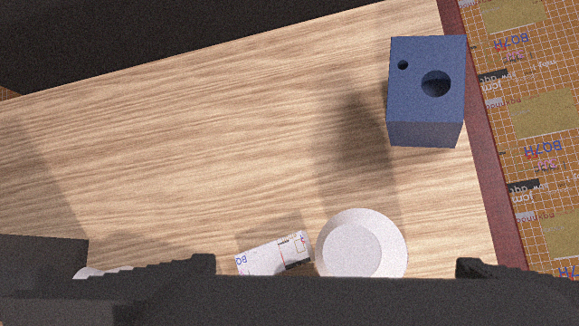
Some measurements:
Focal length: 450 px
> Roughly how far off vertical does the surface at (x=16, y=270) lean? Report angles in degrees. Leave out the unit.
0
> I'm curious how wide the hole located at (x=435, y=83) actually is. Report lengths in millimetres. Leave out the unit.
19
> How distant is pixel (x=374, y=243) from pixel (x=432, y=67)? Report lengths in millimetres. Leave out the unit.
134
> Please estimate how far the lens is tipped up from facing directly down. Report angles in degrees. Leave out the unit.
19
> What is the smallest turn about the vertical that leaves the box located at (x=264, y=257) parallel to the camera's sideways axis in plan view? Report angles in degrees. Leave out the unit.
19
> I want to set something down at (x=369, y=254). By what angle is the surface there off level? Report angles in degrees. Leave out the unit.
0
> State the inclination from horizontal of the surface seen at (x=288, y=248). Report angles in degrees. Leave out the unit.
0
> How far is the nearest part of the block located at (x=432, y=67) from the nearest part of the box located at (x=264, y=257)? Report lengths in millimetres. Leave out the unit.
98
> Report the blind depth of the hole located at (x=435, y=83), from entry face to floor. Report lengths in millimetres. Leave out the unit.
17
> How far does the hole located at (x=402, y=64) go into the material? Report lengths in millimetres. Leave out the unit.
12
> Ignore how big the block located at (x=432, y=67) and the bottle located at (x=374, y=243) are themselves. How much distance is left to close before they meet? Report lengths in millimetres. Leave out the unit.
61
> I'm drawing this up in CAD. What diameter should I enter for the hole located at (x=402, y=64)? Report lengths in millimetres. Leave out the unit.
7
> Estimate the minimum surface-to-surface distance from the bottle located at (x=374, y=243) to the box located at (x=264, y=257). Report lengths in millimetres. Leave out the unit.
17
